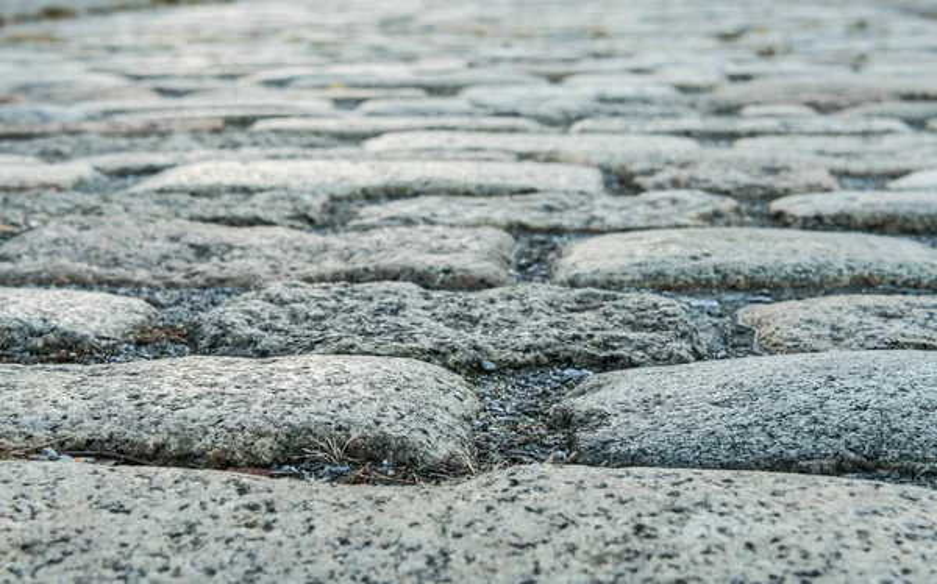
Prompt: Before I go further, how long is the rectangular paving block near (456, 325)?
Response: ~25.0 cm

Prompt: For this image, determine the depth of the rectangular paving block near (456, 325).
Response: ~80.7 cm

